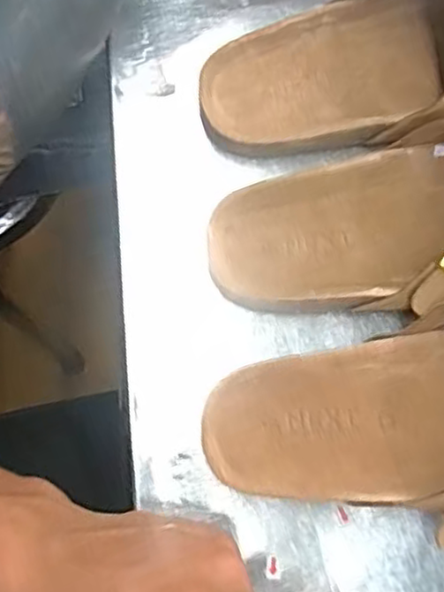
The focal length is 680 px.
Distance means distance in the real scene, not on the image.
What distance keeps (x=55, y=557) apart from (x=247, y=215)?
18.6cm

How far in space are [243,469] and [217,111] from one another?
189 millimetres

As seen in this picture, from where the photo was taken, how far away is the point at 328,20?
0.377 meters

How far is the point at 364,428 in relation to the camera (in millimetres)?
338

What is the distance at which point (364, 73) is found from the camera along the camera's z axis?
37.9 centimetres

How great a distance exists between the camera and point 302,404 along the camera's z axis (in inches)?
13.42

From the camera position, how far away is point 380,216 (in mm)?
359

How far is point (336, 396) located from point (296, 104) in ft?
0.528

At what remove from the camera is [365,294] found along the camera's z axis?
13.25 inches

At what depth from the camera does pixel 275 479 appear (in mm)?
327

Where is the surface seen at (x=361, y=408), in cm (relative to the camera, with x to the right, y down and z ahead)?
(6.9, 5.6, 34.0)

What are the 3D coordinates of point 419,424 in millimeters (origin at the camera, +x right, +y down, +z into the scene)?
(98, 63, 339)

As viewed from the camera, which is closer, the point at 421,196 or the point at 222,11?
the point at 421,196

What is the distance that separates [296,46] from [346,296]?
0.147 metres

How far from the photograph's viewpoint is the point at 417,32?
1.248 ft

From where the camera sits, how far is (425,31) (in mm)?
380

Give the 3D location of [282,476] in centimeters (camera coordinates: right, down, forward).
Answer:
(2.9, 8.6, 32.8)

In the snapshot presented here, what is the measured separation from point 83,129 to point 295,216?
224 millimetres

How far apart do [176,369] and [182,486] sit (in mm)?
64
